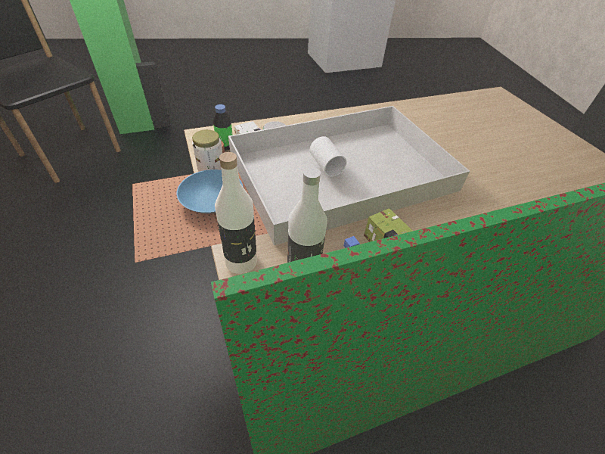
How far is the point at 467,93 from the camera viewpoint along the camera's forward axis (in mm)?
1517

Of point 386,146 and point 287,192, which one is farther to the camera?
point 386,146

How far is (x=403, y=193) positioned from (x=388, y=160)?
9.16 inches

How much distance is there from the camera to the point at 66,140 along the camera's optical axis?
2.202 meters

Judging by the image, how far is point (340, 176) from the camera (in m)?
1.074

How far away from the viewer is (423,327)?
0.605 meters

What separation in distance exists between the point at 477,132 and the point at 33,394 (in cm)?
182.0

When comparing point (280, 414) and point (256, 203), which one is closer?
point (280, 414)

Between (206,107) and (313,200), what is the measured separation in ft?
7.286

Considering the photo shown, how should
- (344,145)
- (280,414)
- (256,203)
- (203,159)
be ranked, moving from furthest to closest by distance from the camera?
(344,145), (203,159), (256,203), (280,414)

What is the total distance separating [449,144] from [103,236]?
157.7 centimetres

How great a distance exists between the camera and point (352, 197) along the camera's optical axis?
1.010 meters

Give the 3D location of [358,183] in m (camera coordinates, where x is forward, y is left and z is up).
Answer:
(1.056, -0.170, 0.131)

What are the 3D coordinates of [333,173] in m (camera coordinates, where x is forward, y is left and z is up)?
(1.039, -0.091, 0.159)

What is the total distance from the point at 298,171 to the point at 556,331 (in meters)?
0.918

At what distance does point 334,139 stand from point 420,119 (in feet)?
1.240

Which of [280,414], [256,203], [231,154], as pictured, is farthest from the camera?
[256,203]

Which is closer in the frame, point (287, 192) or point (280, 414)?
point (280, 414)

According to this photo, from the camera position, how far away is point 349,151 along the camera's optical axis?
1.168 meters

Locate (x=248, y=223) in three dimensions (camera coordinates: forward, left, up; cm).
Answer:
(71.1, 11.0, 0.7)

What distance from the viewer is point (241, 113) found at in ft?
8.289

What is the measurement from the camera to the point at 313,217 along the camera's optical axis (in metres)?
0.648

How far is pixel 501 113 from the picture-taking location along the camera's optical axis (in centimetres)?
140.5
